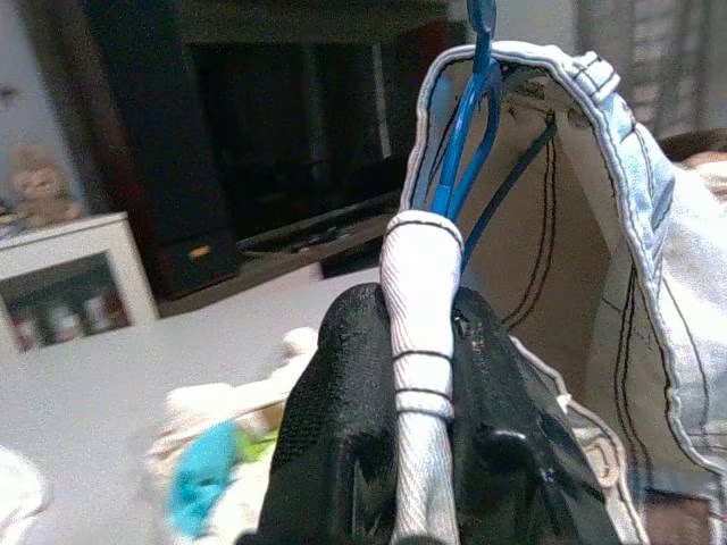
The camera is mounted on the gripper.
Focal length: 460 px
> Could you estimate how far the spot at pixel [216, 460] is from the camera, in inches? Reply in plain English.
The distance between the lens and the spot at pixel [216, 460] is 13.9 inches.
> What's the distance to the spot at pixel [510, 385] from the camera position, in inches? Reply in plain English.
Along the camera's viewing axis, the spot at pixel [510, 385] is 2.5 inches out.
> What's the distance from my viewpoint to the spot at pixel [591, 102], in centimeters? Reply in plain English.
From the viewpoint of this photo, the spot at pixel [591, 102] is 11.2 centimeters away.
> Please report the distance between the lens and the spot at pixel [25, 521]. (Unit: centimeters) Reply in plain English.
The spot at pixel [25, 521] has a depth from the camera of 36.3 centimeters.
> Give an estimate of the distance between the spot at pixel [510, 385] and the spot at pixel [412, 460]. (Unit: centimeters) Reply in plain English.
The direct distance between the spot at pixel [510, 385] and the spot at pixel [412, 460] works out to 1.7 centimeters.
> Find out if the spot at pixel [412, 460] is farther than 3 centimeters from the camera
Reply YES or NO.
YES
